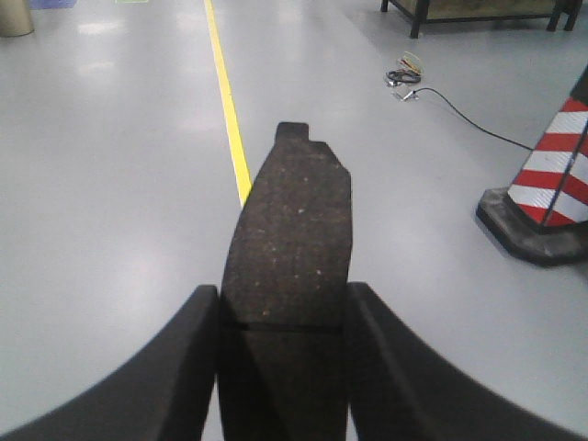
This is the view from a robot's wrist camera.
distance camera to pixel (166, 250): 1.51 meters
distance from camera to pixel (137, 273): 1.43 meters
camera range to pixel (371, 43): 3.05 meters
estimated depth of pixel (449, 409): 0.07 meters
